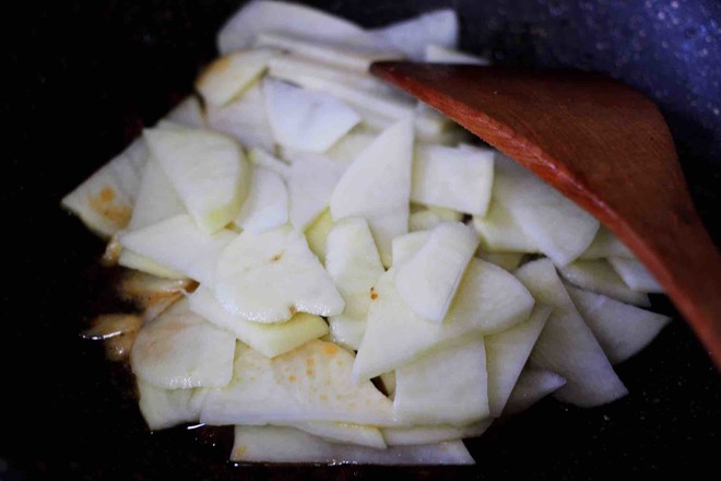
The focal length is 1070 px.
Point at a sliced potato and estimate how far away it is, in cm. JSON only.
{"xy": [335, 452], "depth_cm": 28.2}
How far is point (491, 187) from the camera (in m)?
0.306
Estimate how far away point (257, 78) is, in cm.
35.9
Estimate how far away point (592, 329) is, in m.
0.298
